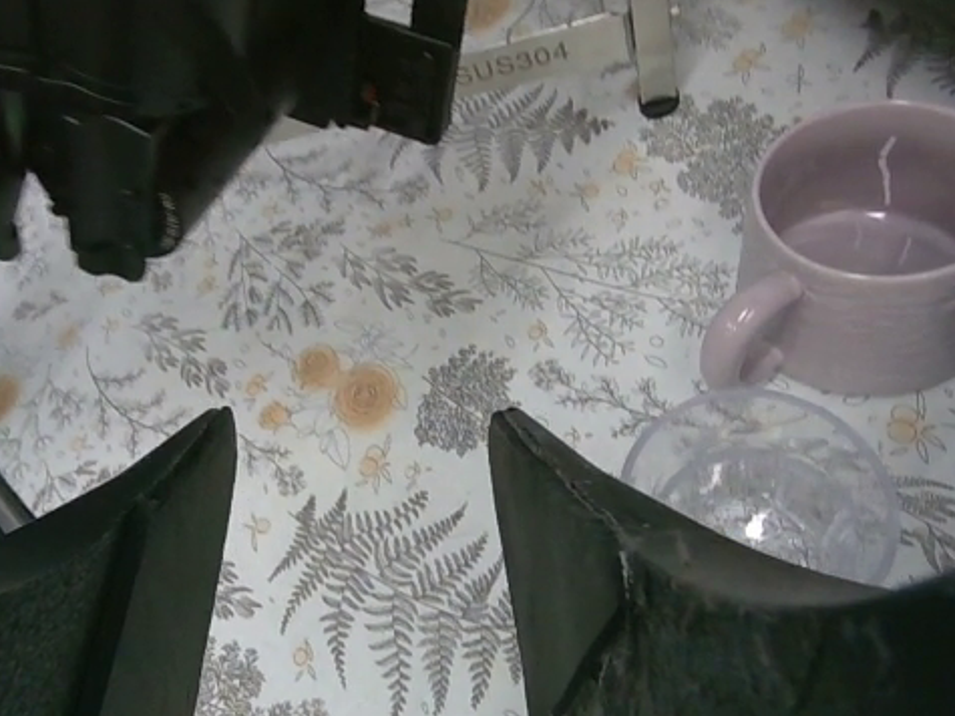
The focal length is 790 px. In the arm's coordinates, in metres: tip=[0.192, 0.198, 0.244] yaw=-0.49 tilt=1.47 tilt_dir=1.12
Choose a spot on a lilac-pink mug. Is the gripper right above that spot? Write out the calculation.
Lilac-pink mug: pixel (871, 256)
Spot straight below the gripper: (587, 658)
Offset right in the image ~ 0.161 m
Offset up in the image ~ 0.166 m
Image right, in the arm's axes = (cos(yaw), sin(yaw)) = (cos(-0.49), sin(-0.49)) = (0.882, -0.471)
Image up, in the arm's axes = (-sin(yaw), cos(yaw)) = (0.471, 0.882)
Move = offset right * image right + offset up * image up = 0.161 * (0.882, -0.471) + 0.166 * (0.471, 0.882) = (0.220, 0.071) m
Target = tip + move = (0.192, 0.198) + (0.220, 0.071) = (0.412, 0.269) m
Distance to move = sqrt(0.220**2 + 0.071**2) = 0.231 m
Lined up (within 0.02 m)? 0.231 >= 0.02, so no
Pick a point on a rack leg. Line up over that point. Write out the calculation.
Rack leg: pixel (644, 17)
Spot straight below the gripper: (587, 658)
Offset right in the image ~ 0.089 m
Offset up in the image ~ 0.300 m
Image right, in the arm's axes = (cos(yaw), sin(yaw)) = (cos(-0.49), sin(-0.49)) = (0.882, -0.471)
Image up, in the arm's axes = (-sin(yaw), cos(yaw)) = (0.471, 0.882)
Move = offset right * image right + offset up * image up = 0.089 * (0.882, -0.471) + 0.300 * (0.471, 0.882) = (0.220, 0.223) m
Target = tip + move = (0.192, 0.198) + (0.220, 0.223) = (0.412, 0.421) m
Distance to move = sqrt(0.220**2 + 0.223**2) = 0.313 m
Lined up already (within 0.02 m)? 0.313 >= 0.02, so no
